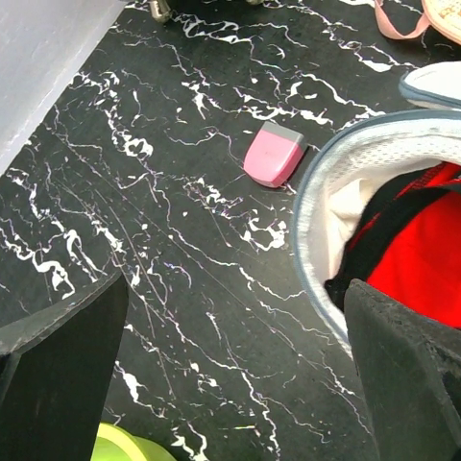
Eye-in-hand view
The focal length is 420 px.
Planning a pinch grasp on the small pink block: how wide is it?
4.5 cm.
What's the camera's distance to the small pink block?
36.6 cm.
